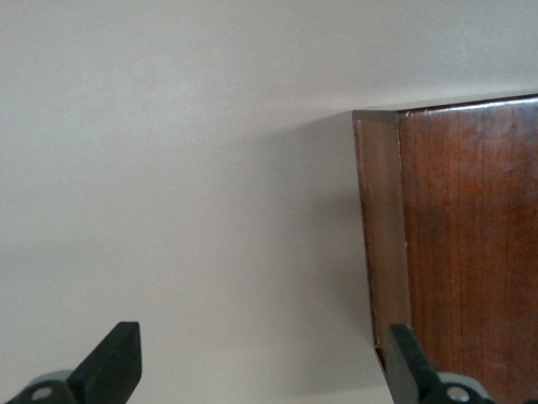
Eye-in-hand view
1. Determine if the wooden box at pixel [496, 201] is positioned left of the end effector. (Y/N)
N
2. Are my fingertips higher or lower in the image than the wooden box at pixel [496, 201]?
lower
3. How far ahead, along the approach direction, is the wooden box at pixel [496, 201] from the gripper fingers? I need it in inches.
7.6 inches
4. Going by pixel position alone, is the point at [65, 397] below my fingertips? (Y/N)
Y
